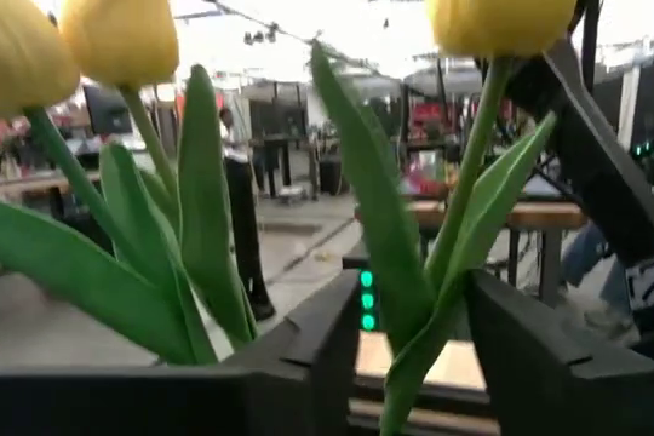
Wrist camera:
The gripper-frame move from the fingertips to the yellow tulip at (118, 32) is 8 cm to the left, 7 cm up and 2 cm forward.
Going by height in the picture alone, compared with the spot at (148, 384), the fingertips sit higher.
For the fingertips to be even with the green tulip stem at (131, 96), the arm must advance 3 cm.
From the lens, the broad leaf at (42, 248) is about 9 cm away.
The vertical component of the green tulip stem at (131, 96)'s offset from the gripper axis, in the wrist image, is 5 cm up.
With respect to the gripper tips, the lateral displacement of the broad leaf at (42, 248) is 9 cm to the left.
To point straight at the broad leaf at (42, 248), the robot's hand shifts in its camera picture up.
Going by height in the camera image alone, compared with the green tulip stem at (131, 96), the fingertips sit lower.
